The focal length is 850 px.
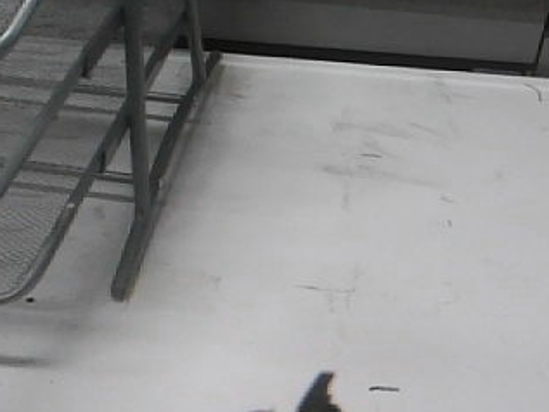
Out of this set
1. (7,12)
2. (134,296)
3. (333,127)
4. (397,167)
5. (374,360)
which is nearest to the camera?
(7,12)

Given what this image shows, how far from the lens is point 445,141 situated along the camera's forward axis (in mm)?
613

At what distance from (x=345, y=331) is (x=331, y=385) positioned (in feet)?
0.128

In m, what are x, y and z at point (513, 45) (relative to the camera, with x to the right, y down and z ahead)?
(0.188, -0.126, 0.678)

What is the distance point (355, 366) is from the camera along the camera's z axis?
44.1 centimetres

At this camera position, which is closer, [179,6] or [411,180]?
[411,180]

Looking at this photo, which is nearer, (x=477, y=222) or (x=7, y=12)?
(x=7, y=12)

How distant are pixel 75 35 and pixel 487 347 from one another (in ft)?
0.907

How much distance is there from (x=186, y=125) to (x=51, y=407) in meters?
0.262

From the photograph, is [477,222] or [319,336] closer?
[319,336]

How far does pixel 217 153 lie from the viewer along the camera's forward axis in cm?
59.5

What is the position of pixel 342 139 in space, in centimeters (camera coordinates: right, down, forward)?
(4.8, -4.8, 61.2)

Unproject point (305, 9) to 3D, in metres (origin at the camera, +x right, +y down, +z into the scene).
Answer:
(0.025, -0.155, 0.680)

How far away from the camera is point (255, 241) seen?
1.710ft

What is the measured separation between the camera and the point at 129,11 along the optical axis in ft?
1.513

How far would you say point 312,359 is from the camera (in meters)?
0.445

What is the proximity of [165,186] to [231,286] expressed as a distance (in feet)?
0.350

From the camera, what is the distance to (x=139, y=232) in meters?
0.505

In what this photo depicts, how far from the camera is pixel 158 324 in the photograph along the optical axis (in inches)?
18.17

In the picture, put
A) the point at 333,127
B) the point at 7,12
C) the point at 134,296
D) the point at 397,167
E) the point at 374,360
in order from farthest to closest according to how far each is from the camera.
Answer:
1. the point at 333,127
2. the point at 397,167
3. the point at 134,296
4. the point at 374,360
5. the point at 7,12

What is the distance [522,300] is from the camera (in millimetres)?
484

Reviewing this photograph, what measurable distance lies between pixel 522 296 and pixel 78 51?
282mm

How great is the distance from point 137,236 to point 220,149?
12.0 cm
